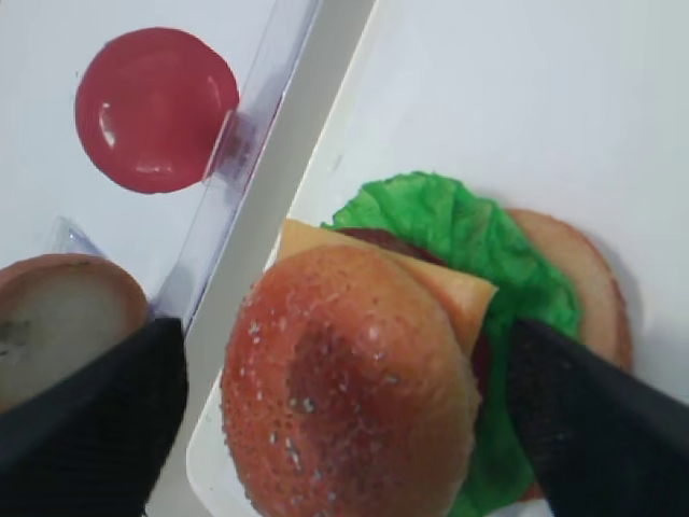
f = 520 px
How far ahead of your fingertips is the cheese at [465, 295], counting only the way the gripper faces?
That'd be 2.3 centimetres.
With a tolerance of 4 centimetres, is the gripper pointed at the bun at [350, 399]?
yes
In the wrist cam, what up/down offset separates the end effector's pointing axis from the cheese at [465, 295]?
Move 0.2 centimetres up.
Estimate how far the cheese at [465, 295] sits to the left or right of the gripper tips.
Probably 3.3 centimetres to the right.
